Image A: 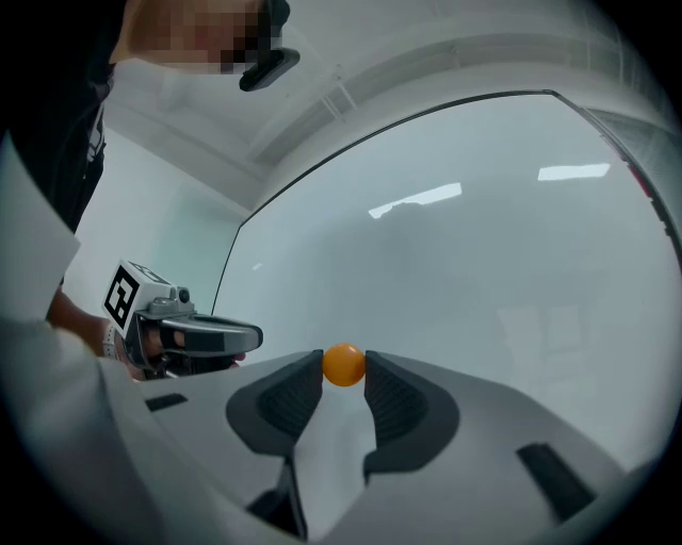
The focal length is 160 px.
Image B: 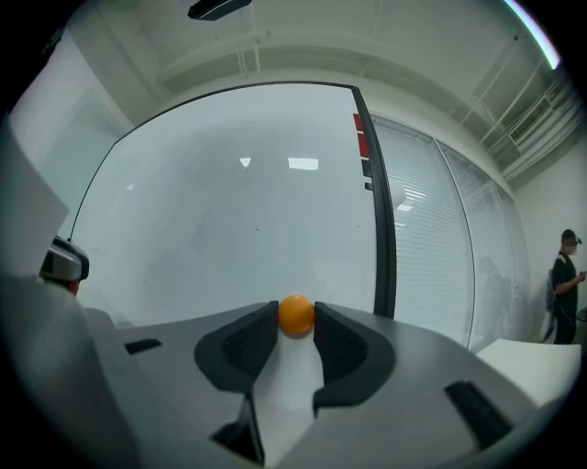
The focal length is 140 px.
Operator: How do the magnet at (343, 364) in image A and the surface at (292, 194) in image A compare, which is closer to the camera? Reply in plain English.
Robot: Pretty sure it's the magnet at (343, 364) in image A.
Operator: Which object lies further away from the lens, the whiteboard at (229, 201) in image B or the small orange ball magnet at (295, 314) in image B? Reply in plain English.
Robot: The whiteboard is the more distant one.
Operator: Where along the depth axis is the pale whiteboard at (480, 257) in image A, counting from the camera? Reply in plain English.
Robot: The camera is 0.123 m from the pale whiteboard at (480, 257) in image A.
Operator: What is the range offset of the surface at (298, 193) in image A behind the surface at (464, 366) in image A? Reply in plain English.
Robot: My estimate is 0.311 m.
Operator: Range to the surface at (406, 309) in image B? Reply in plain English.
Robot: Its depth is about 0.418 m.
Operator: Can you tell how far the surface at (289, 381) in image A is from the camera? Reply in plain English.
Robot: 0.069 m or so.
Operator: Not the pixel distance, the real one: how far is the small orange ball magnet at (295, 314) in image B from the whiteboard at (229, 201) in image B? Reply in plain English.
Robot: Straight line: 0.132 m.
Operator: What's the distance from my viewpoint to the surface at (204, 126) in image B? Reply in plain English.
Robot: About 0.200 m.
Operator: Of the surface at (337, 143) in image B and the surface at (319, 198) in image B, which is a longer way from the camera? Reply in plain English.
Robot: I'd go with the surface at (337, 143) in image B.
